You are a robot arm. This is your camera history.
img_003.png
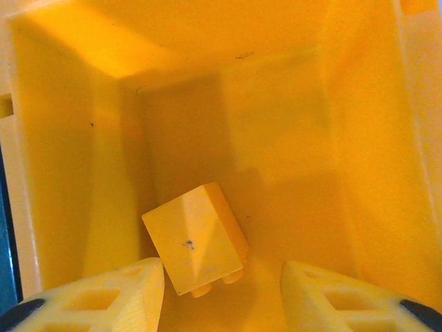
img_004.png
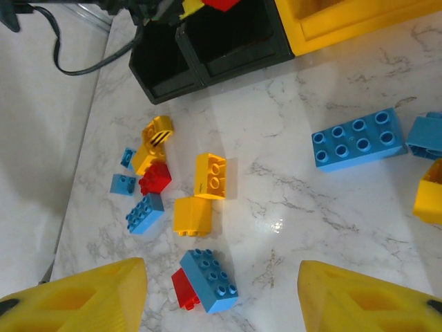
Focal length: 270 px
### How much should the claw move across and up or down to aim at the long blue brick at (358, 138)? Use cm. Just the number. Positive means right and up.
10.4, 0.6

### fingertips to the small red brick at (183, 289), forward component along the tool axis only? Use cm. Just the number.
14.9

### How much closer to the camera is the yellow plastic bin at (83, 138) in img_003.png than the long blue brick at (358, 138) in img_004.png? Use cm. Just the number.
10.5

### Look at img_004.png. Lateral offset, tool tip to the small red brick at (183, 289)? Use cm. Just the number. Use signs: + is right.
-4.4

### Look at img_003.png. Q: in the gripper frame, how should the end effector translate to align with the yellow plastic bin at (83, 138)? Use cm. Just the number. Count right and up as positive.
-5.3, 3.9

